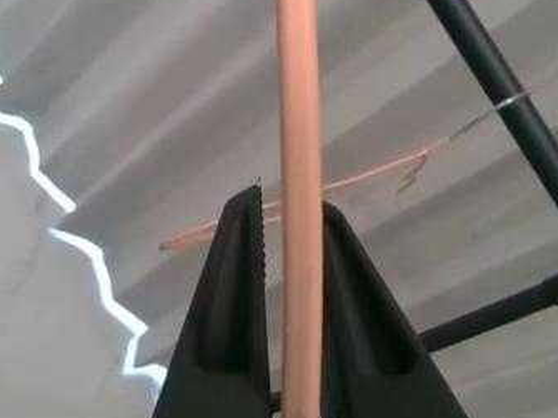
depth order pixel x=192, y=105 vs pixel x=420, y=187 - farther - pixel x=192, y=105
3D dist pixel x=62, y=177 to pixel x=508, y=348 - 3.8 ft
camera depth of pixel x=42, y=167 - 4.7 ft
measured distance pixel x=42, y=167 to pixel x=169, y=114 - 1.4 ft
pixel x=420, y=187 → pixel x=35, y=29 length - 3.4 ft
greater camera distance (pixel x=169, y=114, pixel x=508, y=348) - pixel x=169, y=114
